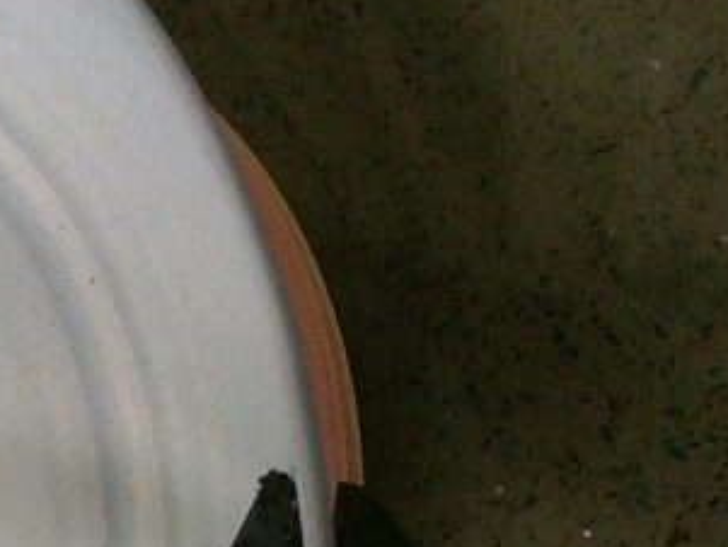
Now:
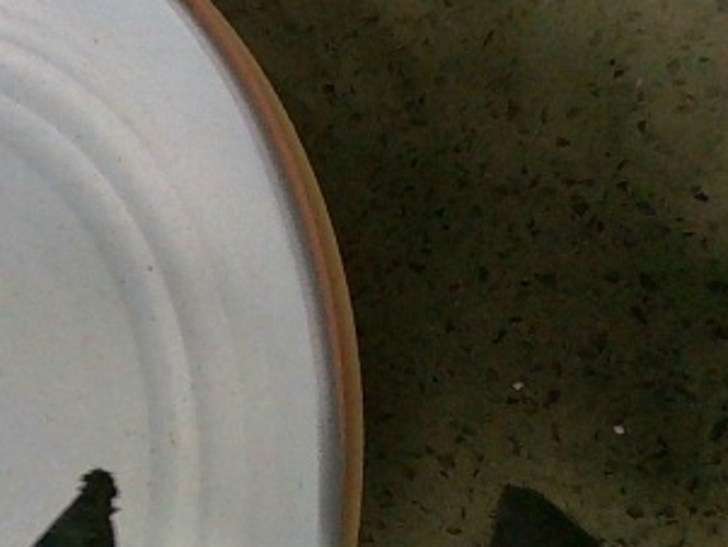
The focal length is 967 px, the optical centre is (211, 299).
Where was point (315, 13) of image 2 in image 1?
[333, 152]
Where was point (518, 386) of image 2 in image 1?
[500, 490]
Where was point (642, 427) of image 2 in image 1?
[607, 532]
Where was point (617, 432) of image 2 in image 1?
[586, 535]
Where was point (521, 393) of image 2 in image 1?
[502, 496]
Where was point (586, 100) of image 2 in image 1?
[565, 244]
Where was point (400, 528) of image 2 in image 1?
out of view
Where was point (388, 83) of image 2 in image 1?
[394, 218]
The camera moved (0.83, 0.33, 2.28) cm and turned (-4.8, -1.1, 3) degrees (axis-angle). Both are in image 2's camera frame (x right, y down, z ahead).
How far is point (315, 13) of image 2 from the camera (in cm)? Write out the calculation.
In image 1: (333, 152)
Lens distortion: small
Corrected for the turn = (333, 152) rotated by (4.8, 1.1, -3) degrees = (344, 61)
Disparity in y = 61 - 13 = 48 px
Pixels from centre = 61 - 299 = -238 px
Depth = (focal length · move down - pixels from centre · move ahead) / disparity = (967 · 0.33 - (-238) · 2.28) / 48 = (319.11 - (-542.64)) / 48 = 861.75 / 48 = 18.0 cm
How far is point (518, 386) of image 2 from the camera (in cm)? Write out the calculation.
In image 1: (500, 490)
Lens distortion: small
Corrected for the turn = (500, 490) rotated by (4.8, 1.1, -3) degrees = (524, 392)
Disparity in x = 524 - 518 = 6 px, too small to triangulate
Estimated depth ≈ 15.7 cm
